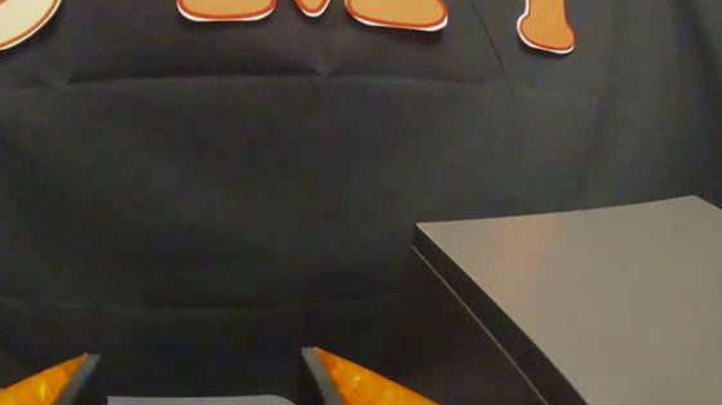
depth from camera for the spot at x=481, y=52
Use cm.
56.9 centimetres
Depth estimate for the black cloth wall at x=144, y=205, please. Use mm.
457 millimetres
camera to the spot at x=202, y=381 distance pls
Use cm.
56.2 centimetres
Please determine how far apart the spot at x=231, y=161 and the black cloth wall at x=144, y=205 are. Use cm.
12.6 centimetres
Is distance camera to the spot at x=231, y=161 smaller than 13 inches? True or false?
false
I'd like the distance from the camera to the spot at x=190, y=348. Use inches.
21.2 inches
